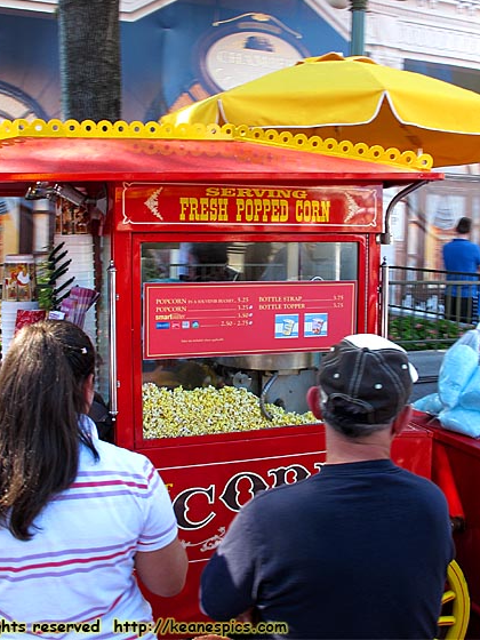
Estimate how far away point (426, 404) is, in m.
3.605
